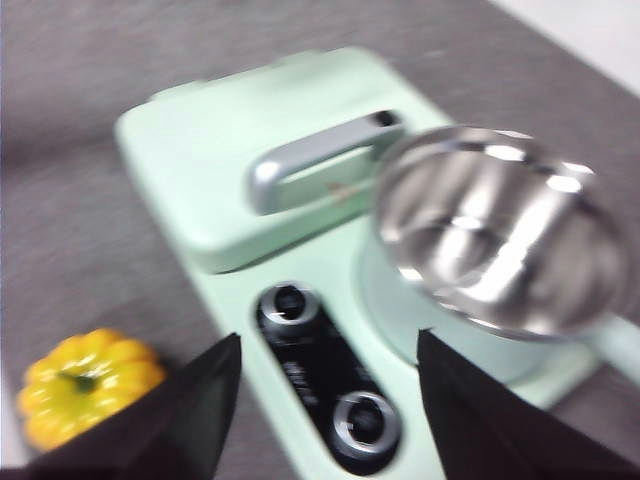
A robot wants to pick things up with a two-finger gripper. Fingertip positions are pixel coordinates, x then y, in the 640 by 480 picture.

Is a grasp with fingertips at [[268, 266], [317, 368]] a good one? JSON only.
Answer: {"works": true}

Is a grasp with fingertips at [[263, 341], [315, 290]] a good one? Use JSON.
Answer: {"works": false, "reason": "blocked"}

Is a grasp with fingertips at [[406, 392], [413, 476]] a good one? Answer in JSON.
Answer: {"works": false, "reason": "misses"}

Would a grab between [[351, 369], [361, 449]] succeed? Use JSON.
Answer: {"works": false, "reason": "finger_hits_object"}

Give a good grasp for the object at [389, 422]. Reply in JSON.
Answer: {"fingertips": [[315, 426], [405, 430]]}

